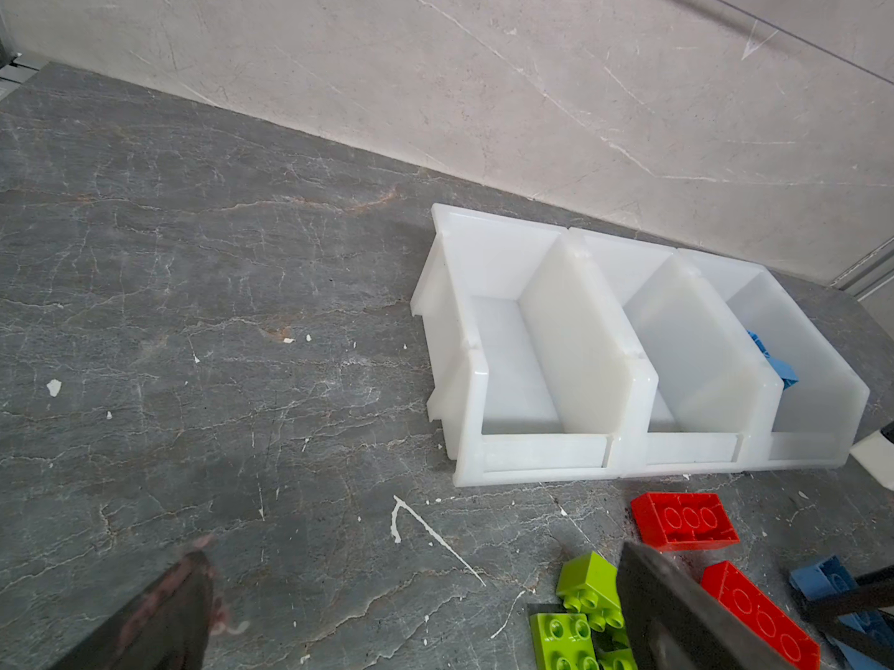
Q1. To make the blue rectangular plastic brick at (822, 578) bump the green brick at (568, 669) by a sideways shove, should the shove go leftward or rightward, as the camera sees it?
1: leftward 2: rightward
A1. 1

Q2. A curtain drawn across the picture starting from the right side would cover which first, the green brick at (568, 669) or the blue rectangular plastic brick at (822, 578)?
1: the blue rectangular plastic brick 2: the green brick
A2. 1

